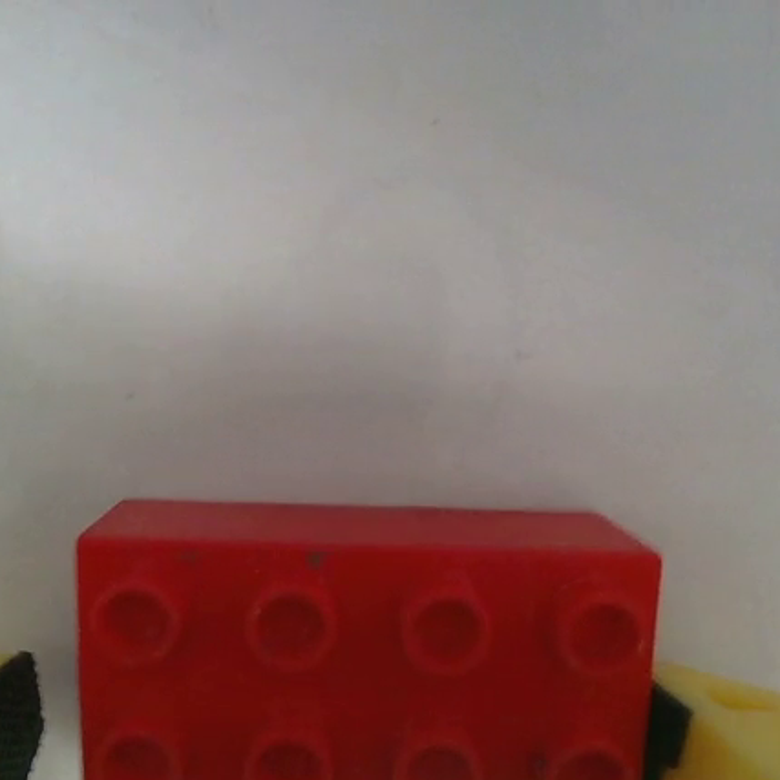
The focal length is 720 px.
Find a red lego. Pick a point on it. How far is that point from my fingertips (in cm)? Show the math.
Where the fingertips would meet: pixel (326, 695), depth ≈ 9.4 cm
Red lego: pixel (366, 676), depth ≈ 7.9 cm
Ahead = object depth - fingertip depth = 7.9 - 9.4 = -1.5 cm
Right of the fingertips ≈ 0.4 cm
Down from the fingertips ≈ -0.7 cm
Total distance = √(ahead² + right² + down²) = √((-1.5)² + 0.4² + (-0.7)²) = 1.7 cm
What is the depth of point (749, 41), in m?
0.087
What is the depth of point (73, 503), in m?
0.095
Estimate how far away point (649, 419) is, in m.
0.093
